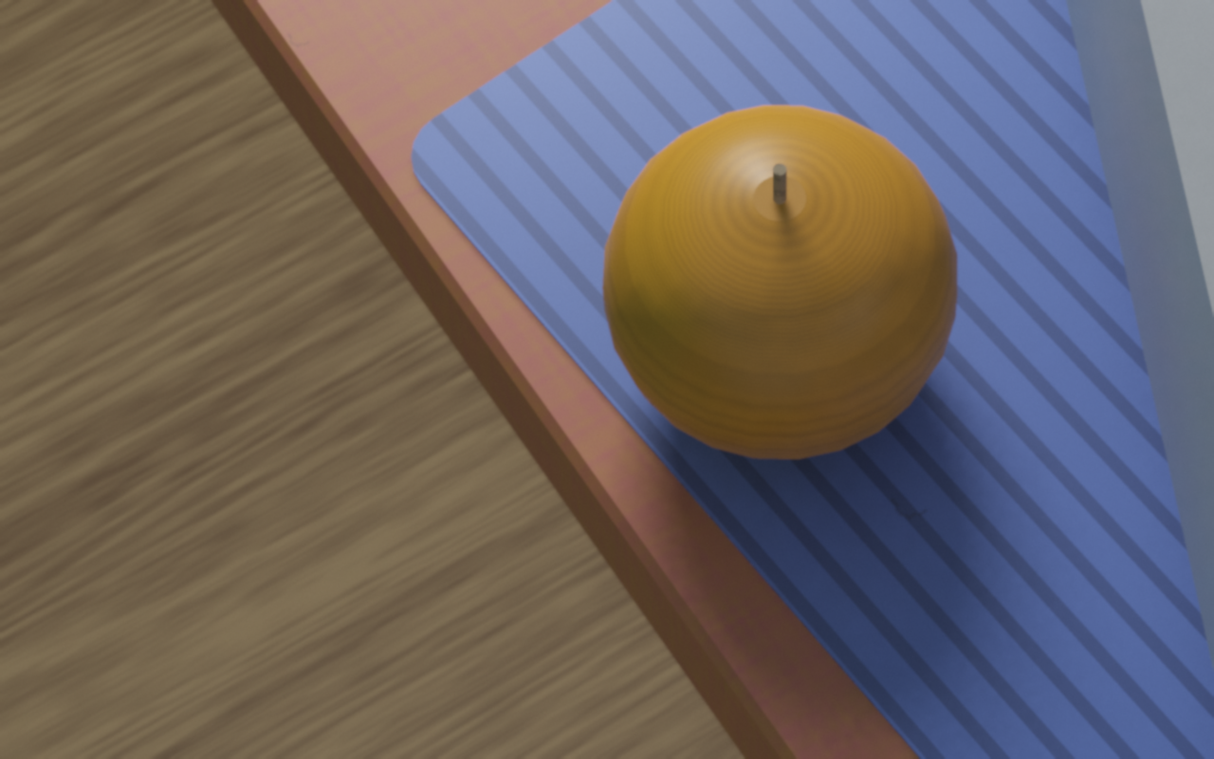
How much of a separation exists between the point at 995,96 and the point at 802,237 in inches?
3.93

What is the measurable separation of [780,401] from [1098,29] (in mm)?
110

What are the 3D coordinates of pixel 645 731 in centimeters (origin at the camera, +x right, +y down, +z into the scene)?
(1.5, 14.1, 162.9)

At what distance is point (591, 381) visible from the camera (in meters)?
0.797

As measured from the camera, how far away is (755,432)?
752 millimetres

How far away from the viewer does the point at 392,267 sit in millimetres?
1735

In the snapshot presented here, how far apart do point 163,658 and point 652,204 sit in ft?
3.054

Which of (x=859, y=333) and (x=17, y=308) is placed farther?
(x=17, y=308)

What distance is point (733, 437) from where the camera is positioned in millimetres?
757

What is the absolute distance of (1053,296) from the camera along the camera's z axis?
2.630 feet

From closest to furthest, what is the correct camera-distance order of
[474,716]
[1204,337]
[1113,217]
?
1. [1204,337]
2. [1113,217]
3. [474,716]

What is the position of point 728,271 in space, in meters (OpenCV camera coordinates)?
(0.022, -0.020, 0.739)

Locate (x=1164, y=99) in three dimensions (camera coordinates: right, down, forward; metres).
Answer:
(0.100, -0.050, 0.734)

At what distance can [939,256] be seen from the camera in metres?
0.754

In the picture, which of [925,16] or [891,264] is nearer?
[891,264]

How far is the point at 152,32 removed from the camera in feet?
5.894

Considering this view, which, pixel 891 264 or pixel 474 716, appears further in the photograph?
pixel 474 716

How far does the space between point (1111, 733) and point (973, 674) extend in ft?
0.092

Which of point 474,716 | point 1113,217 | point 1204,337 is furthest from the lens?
point 474,716

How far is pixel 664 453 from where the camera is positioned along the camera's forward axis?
78.9 cm

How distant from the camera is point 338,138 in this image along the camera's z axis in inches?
32.73

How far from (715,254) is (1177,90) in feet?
0.290

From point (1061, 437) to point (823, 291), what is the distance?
74 millimetres
